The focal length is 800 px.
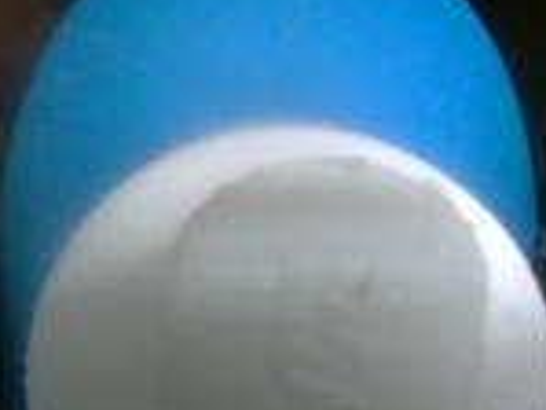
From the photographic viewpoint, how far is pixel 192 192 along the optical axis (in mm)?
60

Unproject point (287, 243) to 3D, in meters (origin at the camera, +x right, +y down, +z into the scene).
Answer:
(0.001, 0.003, 0.060)

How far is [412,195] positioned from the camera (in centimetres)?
6.1

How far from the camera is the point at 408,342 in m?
0.061

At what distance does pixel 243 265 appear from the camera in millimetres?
60

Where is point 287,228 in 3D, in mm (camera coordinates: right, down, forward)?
(1, 2, 60)

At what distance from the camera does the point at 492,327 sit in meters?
0.062

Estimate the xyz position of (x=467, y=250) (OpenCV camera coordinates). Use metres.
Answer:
(0.014, 0.003, 0.061)

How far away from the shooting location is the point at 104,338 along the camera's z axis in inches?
2.37

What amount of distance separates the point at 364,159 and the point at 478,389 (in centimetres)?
1.9

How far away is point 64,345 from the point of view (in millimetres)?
60

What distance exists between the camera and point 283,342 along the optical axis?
0.060 m

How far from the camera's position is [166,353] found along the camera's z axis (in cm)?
6.0
